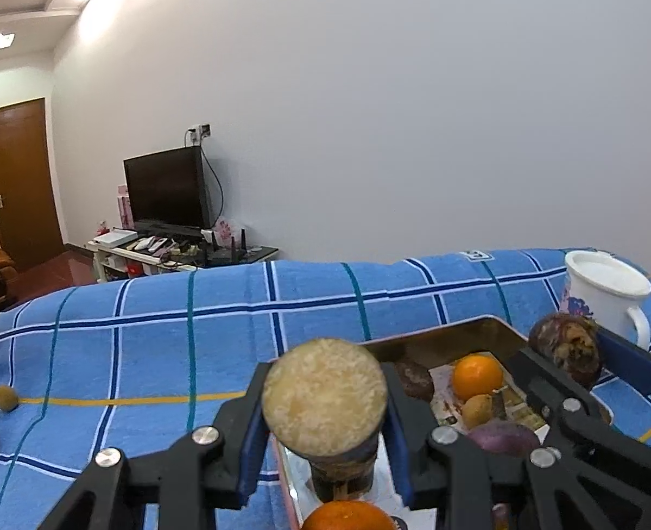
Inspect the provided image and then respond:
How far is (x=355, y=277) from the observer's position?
319 millimetres

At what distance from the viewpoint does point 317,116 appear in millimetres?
1303

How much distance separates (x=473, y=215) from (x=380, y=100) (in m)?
0.554

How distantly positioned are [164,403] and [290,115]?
1368 millimetres

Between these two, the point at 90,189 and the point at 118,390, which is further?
the point at 90,189

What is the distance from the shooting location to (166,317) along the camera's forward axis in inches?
10.95

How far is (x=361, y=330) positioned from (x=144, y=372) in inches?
7.80

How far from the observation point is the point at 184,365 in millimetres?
258

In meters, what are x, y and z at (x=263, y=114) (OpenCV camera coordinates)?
(-0.289, -0.703, 1.422)

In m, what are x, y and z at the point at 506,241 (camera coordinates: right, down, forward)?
(0.660, -0.097, 1.086)

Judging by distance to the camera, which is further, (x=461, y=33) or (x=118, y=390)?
(x=461, y=33)

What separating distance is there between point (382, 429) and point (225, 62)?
1.797 metres

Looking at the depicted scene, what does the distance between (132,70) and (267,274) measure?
2.427 m

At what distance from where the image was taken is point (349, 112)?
1.231 m

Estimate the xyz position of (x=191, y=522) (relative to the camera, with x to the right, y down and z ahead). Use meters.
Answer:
(-0.026, 0.049, 0.046)

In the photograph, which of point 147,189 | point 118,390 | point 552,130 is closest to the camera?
point 118,390

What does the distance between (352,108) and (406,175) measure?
13.68 inches

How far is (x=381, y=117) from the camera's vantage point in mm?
1177

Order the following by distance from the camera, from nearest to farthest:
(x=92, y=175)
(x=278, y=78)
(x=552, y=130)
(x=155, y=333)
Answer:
(x=155, y=333) → (x=552, y=130) → (x=278, y=78) → (x=92, y=175)

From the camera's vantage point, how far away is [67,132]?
2.574 metres

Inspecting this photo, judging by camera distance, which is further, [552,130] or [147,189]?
[147,189]

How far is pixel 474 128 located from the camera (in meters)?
1.020

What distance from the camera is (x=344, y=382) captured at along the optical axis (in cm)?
8.9
